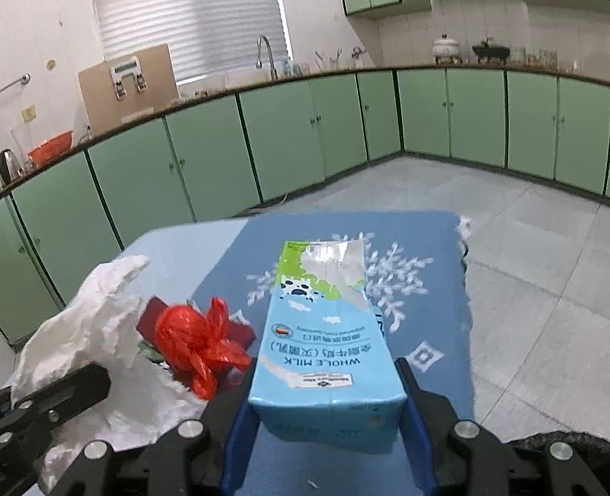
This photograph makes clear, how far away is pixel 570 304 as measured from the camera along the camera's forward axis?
0.84 m

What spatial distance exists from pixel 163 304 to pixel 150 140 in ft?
4.89

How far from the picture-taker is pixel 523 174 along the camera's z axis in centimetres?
181.9

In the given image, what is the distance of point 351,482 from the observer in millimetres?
163

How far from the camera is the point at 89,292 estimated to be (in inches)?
5.62

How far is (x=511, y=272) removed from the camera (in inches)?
41.79

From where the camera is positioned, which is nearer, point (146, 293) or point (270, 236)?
point (146, 293)

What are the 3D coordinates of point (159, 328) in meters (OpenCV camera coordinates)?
(-0.122, 0.064, 0.250)

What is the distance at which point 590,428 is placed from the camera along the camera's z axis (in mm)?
473

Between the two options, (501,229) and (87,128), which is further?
(87,128)

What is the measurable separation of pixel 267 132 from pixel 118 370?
74.79 inches

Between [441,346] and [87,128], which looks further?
[87,128]

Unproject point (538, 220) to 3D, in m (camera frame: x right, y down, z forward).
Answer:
(1.158, -0.175, 1.353)

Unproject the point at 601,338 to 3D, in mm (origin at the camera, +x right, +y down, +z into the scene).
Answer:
(907, 248, 679)

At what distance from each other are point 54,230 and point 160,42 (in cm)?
139.7

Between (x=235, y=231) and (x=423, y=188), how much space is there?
1661 mm

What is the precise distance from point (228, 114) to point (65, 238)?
107.7cm

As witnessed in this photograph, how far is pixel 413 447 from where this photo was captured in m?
0.07

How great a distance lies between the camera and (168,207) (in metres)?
1.67

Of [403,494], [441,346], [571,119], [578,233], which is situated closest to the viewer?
[403,494]

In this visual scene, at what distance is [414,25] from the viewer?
2404mm

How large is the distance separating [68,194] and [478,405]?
71.51 inches

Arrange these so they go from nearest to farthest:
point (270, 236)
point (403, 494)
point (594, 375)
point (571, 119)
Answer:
point (403, 494), point (270, 236), point (594, 375), point (571, 119)
